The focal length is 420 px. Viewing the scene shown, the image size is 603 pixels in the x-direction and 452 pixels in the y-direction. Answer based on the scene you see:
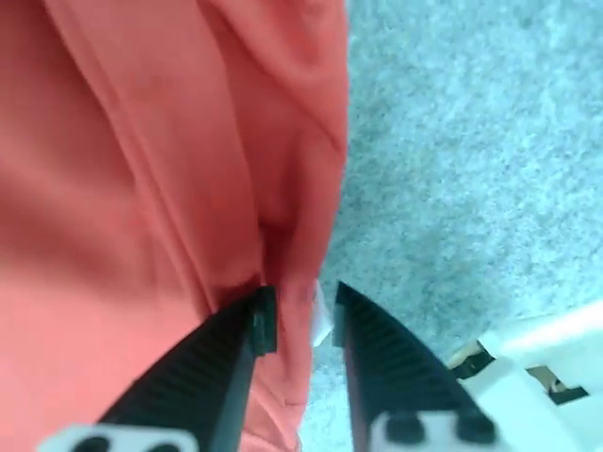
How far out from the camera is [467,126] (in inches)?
4.94

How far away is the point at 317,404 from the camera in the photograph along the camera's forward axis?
18.7cm

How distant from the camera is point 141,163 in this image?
10.8 cm

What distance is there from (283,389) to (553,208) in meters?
0.119

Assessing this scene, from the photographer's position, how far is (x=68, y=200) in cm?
11.0

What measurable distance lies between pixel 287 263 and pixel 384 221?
35 mm

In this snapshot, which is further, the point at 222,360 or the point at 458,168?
the point at 458,168

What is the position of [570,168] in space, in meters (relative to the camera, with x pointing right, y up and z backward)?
(0.093, 0.020, -0.147)

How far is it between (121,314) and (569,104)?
153mm

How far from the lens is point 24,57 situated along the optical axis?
3.76 inches

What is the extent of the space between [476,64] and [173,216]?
91 millimetres

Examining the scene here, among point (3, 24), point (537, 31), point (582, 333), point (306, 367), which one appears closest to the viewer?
point (3, 24)

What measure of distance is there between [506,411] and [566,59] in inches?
5.52

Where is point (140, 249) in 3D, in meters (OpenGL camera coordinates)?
(-0.046, -0.006, -0.122)

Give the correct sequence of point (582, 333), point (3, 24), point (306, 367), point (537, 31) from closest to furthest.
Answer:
point (3, 24), point (537, 31), point (306, 367), point (582, 333)

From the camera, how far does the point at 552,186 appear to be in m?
0.150

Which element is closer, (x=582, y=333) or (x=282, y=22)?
(x=282, y=22)

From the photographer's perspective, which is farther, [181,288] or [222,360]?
[181,288]

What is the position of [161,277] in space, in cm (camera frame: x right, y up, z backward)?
(-4.2, -1.5, -12.8)

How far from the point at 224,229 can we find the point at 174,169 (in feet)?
0.073

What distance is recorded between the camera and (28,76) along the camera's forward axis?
9.7cm

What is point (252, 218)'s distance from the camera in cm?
12.1

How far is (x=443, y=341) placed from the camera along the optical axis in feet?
0.595
